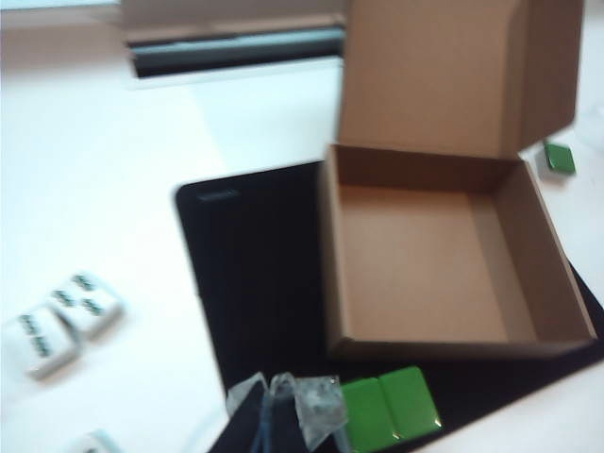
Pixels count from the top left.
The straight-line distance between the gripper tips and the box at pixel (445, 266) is 34.5 centimetres.
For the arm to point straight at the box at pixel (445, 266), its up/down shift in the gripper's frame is 15.2 centimetres down.
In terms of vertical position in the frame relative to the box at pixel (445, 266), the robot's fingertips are further down.
